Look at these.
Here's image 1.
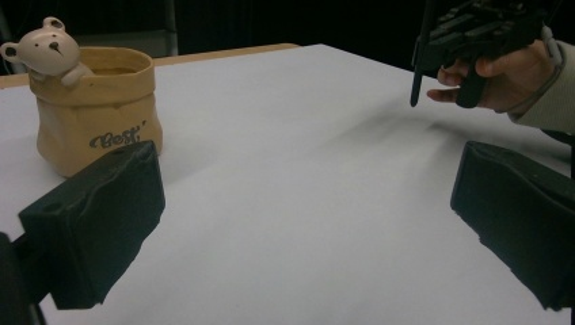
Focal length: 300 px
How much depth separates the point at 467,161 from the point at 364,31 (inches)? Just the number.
40.8
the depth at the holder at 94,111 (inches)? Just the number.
7.5
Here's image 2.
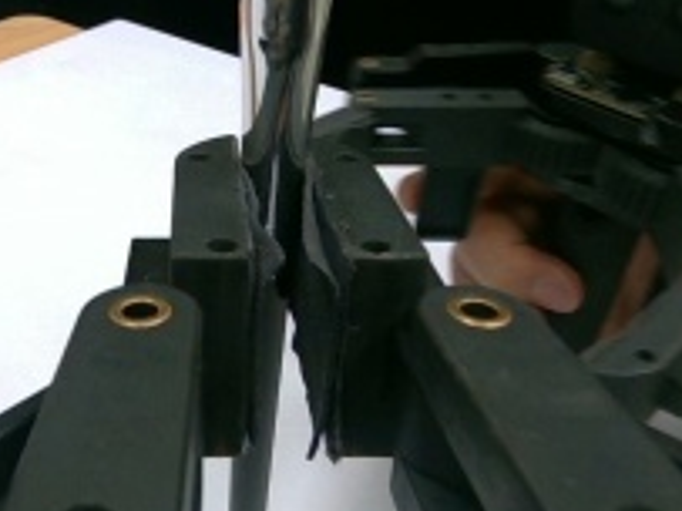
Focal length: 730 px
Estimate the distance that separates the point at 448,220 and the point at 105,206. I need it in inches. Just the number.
8.2
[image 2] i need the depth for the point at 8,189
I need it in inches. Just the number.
14.1
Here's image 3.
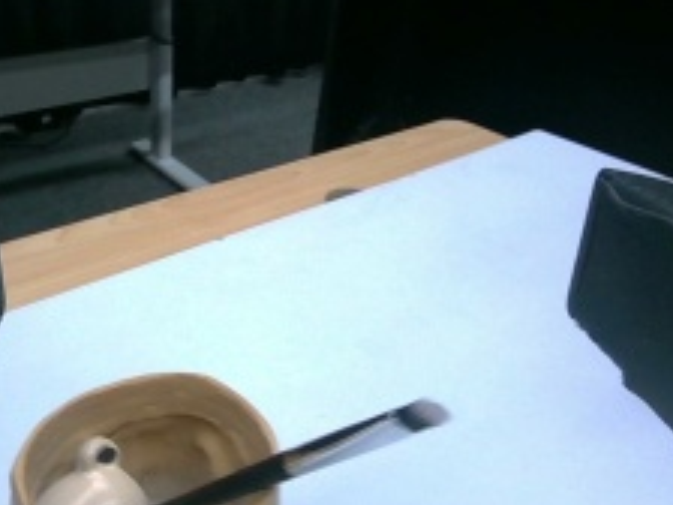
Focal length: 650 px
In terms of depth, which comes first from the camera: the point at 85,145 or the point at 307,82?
point at 85,145
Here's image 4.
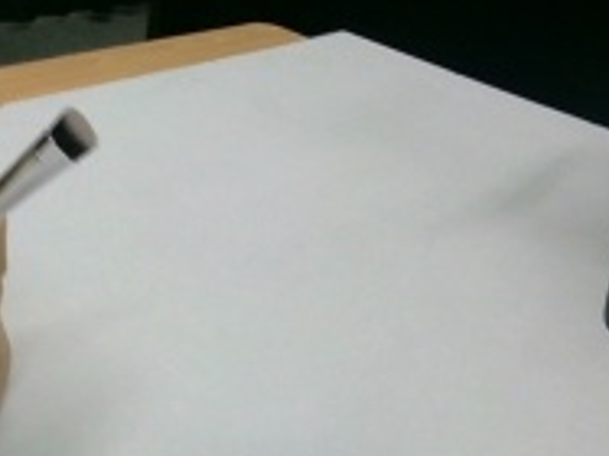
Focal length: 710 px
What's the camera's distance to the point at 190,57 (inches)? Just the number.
24.7
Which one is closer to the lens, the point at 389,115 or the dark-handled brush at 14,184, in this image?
dark-handled brush at 14,184
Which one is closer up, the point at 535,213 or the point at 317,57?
point at 535,213
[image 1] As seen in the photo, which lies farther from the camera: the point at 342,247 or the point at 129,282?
point at 342,247
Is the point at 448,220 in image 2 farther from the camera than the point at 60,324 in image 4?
No
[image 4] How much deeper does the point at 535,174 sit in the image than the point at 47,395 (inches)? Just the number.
10.6
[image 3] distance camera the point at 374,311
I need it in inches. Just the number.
15.6
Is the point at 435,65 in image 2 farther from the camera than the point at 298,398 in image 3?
No
